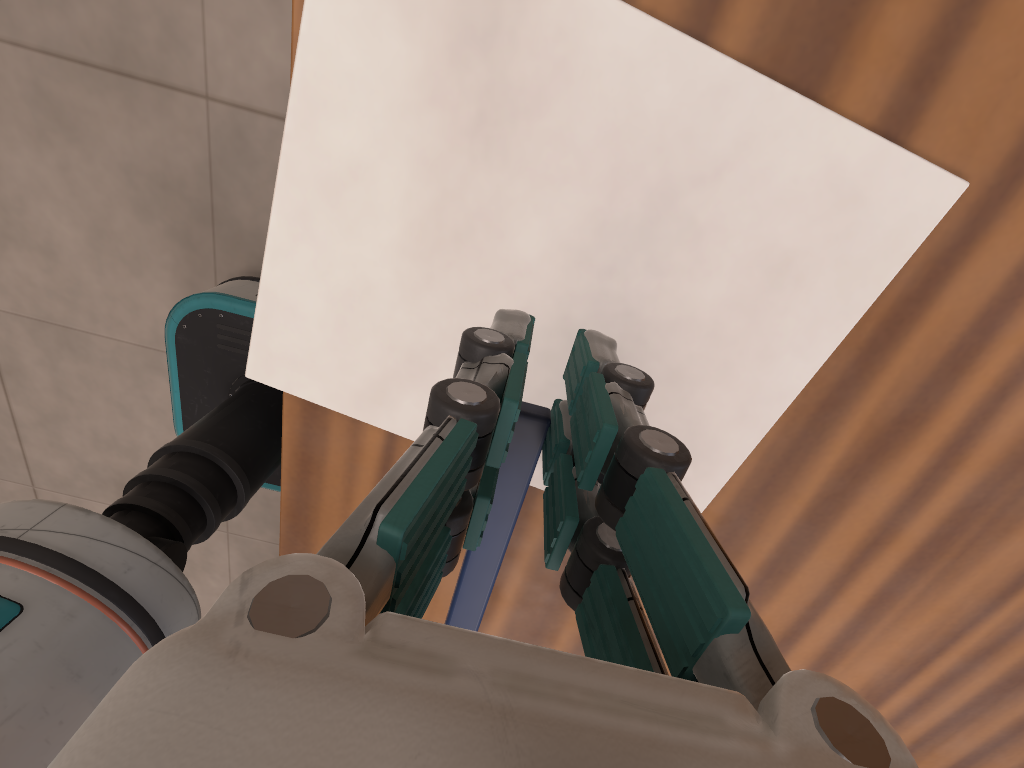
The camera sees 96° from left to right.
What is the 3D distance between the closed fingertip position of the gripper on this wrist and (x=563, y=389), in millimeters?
139

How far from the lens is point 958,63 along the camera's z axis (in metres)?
0.203

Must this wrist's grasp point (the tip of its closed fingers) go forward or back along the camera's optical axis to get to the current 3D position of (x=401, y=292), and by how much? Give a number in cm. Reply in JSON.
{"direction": "forward", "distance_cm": 11.7}

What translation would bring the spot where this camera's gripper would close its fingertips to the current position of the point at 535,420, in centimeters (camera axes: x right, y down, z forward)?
(0.0, 0.5, 1.4)

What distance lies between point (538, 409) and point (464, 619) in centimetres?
11.5

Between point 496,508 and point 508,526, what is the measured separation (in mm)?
10

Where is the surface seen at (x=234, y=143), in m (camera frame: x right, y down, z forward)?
(-0.568, -0.492, 0.941)

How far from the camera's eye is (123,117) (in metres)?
0.934

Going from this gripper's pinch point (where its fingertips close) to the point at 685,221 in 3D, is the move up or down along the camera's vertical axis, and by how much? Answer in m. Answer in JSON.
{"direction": "up", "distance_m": 0.092}

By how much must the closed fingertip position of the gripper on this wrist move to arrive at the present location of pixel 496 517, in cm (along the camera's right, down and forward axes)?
(-1.4, 4.6, 3.6)

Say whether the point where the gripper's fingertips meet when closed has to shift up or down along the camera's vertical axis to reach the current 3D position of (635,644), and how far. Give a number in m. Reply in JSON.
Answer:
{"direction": "down", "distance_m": 0.042}

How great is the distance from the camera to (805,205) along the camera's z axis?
0.230 meters

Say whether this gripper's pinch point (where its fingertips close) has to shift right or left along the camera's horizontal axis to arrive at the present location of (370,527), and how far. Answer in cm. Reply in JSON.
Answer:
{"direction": "left", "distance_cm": 2.8}

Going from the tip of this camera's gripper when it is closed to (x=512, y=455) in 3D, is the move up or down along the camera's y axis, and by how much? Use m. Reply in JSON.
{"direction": "down", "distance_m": 0.019}

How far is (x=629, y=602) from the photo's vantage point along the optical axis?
0.096 meters

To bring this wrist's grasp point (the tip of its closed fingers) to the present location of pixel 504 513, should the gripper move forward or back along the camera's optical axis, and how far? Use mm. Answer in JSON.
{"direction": "forward", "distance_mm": 34}

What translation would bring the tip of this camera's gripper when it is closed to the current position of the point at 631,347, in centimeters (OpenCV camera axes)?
(6.2, -2.9, 12.1)

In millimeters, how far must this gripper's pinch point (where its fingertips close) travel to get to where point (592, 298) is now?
129

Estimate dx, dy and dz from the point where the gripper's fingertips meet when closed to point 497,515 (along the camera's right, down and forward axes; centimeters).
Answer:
(-1.4, 4.5, 3.5)
